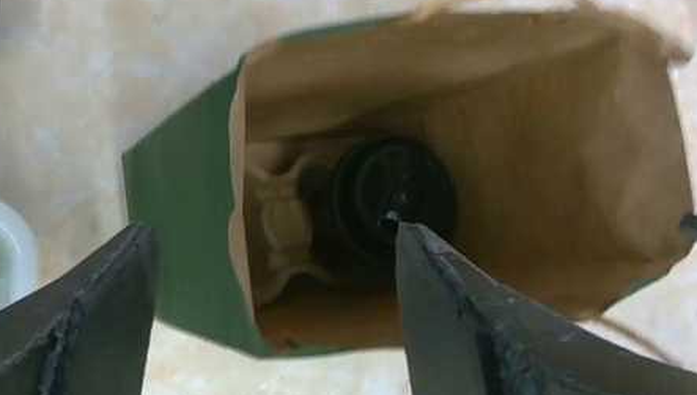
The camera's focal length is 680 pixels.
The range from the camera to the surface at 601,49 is 35cm.
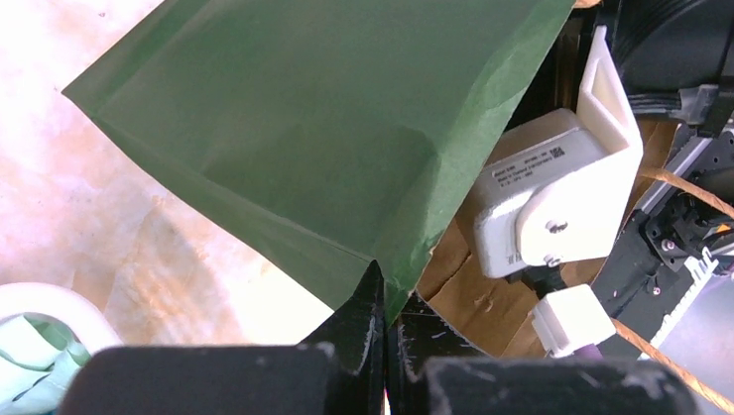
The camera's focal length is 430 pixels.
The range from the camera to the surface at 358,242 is 12cm.
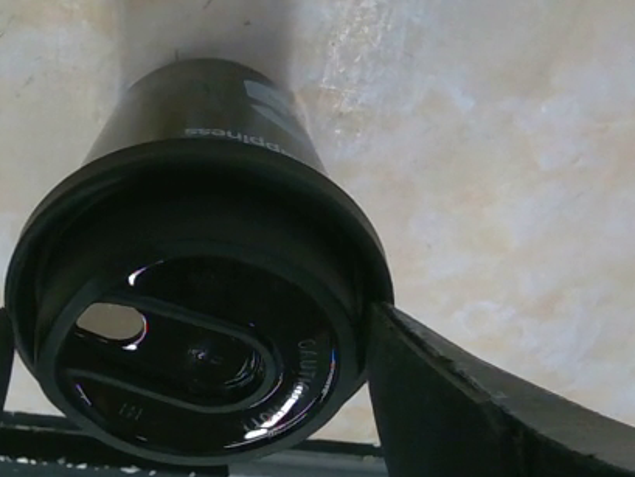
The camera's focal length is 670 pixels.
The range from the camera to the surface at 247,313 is 14cm.
